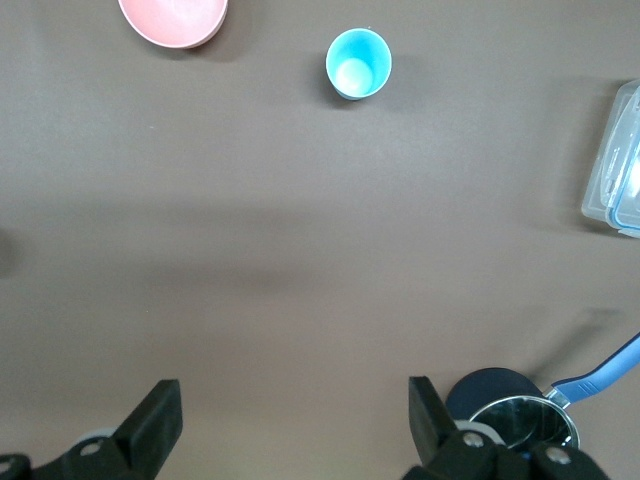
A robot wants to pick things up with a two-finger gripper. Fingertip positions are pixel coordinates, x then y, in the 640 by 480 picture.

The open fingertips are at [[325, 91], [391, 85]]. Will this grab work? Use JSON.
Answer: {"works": true}

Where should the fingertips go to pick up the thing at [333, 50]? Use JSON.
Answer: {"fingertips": [[323, 62], [387, 83]]}

